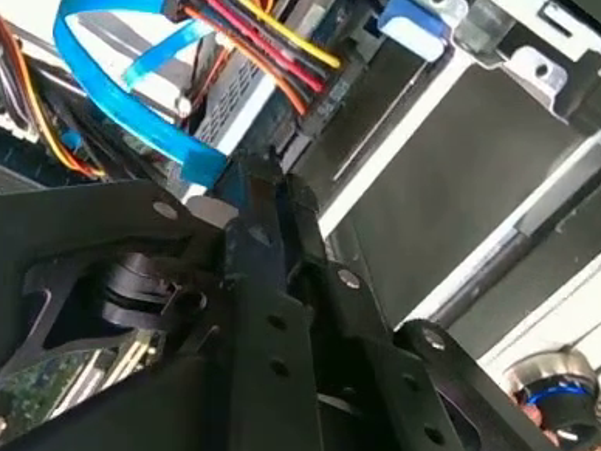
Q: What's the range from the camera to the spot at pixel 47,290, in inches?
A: 3.5
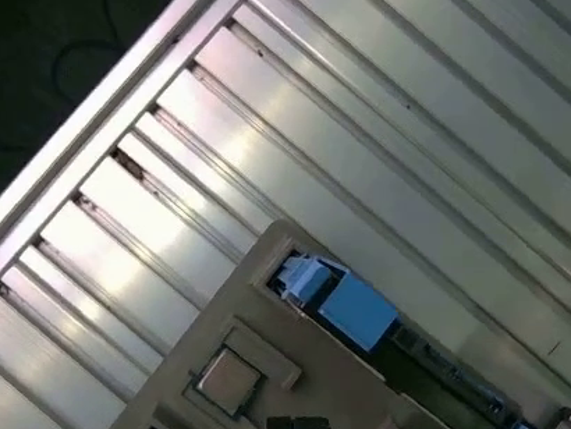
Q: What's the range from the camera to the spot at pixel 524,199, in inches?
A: 15.6
